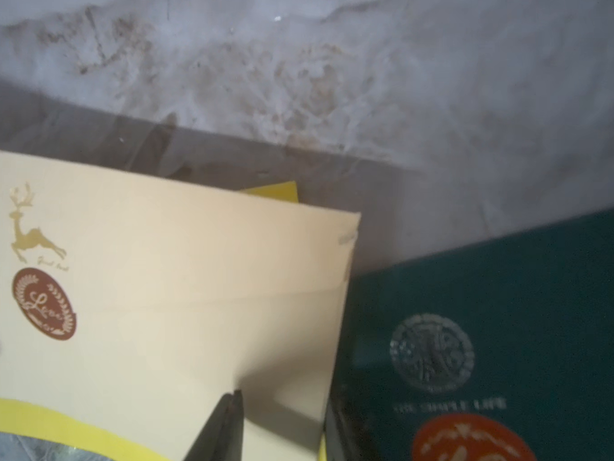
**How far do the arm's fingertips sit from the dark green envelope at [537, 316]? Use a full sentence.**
The gap from the gripper tips to the dark green envelope at [537, 316] is around 0.072 meters.

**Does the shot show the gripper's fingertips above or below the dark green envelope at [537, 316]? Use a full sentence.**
The gripper's fingertips appear below the dark green envelope at [537, 316] in the shot.

